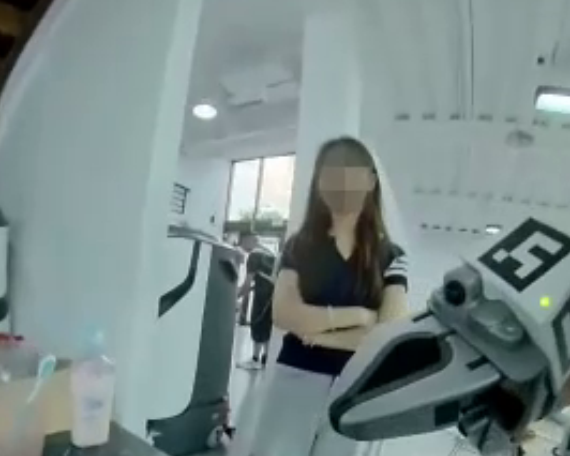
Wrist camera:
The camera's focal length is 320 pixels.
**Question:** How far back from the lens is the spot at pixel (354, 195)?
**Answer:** That's 1.02 metres.

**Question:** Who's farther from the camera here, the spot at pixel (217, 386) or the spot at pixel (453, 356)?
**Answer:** The spot at pixel (217, 386), by depth.

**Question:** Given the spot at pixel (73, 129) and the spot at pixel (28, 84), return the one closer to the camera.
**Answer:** It's the spot at pixel (73, 129).

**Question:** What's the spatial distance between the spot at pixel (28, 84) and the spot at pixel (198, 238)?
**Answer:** Roughly 1.36 metres.

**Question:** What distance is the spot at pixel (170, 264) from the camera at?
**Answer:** The depth is 1.24 metres.

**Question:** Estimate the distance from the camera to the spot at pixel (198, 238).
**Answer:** 1.39 metres or so.

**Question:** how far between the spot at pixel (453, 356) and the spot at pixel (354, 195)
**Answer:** About 0.85 metres.

